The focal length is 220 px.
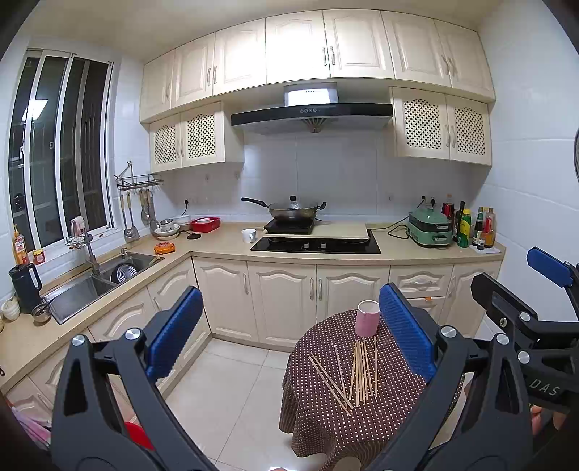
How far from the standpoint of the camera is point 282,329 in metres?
1.343

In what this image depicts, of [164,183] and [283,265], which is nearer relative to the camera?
[283,265]

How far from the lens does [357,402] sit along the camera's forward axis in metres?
0.411

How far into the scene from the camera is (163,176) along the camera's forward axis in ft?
5.622

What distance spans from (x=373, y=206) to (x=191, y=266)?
4.396ft

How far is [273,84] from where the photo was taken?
44.31 inches

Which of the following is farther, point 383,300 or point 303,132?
point 303,132

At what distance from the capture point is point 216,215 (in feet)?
6.152

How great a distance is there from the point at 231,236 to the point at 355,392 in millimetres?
1345

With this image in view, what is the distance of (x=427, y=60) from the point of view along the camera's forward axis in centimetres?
85.4

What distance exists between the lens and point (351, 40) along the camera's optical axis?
92.8cm

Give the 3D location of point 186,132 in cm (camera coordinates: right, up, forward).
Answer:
(-76.2, 67.1, 141.0)

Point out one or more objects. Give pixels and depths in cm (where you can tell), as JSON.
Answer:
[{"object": "pink cup", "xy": [368, 317], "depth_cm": 64.2}, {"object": "wok", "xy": [293, 209], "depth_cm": 132.8}, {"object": "sink", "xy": [91, 283]}, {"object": "green cooker", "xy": [430, 228], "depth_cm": 111.4}, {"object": "L-shaped kitchen counter", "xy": [224, 247], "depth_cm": 136.9}, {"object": "brown dotted cloth", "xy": [325, 424]}]

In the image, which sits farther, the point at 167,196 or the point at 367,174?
the point at 167,196

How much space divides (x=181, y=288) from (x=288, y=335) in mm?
750

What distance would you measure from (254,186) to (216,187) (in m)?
0.355

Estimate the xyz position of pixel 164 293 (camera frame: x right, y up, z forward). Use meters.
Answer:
(-0.709, -0.388, 1.059)

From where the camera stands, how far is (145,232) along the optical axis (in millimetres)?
1535
